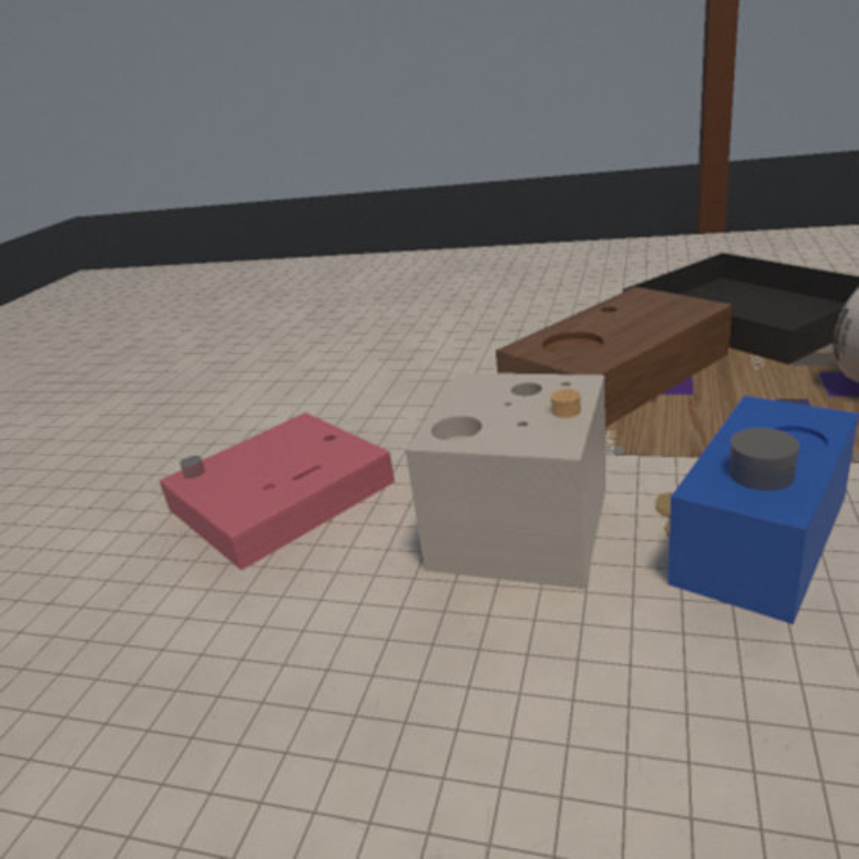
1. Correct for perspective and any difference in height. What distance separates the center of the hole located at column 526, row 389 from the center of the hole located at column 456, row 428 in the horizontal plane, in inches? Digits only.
2.2
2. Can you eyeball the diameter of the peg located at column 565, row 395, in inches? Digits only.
0.6
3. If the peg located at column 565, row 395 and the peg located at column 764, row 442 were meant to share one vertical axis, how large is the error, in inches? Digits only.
3.7
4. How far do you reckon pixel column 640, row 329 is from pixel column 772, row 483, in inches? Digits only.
9.5
